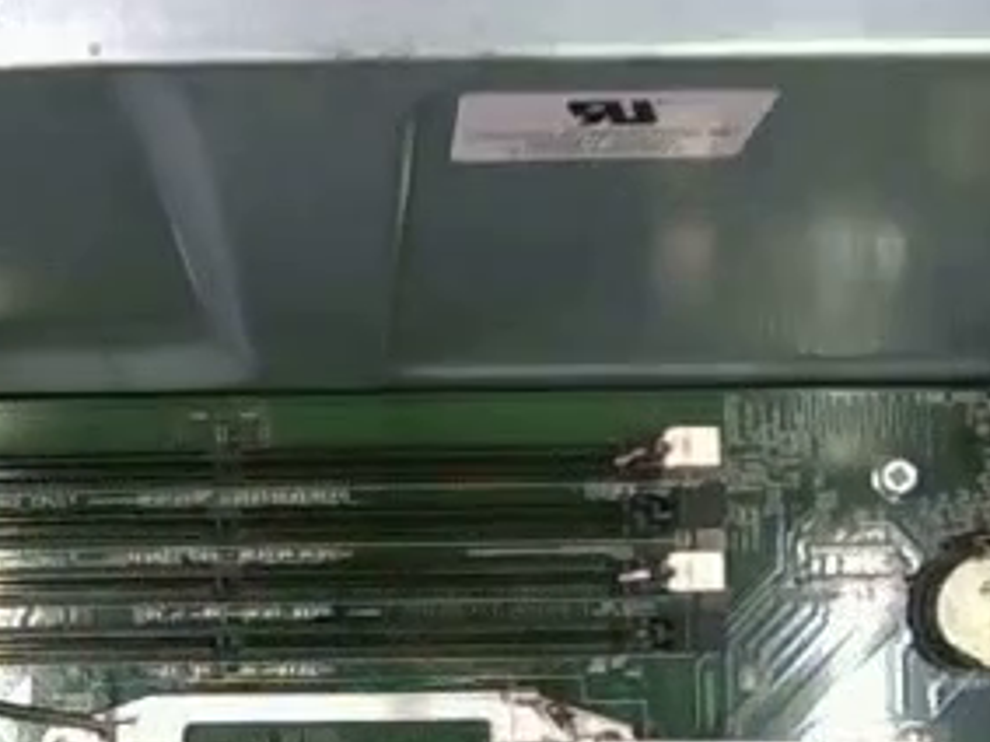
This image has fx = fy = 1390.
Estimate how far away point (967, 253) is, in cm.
17.9
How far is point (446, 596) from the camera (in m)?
0.24
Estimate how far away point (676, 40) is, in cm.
9.7
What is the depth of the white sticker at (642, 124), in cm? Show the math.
Physical size ≈ 3.0 cm
Opposite edges: (452, 128), (760, 123)
Apparent size = √((760 - 452)² + (128 - 123)²) = 308 px
Depth = focal length · physical size / apparent size = 1390 · 3.0 / 308 = 13.5 cm
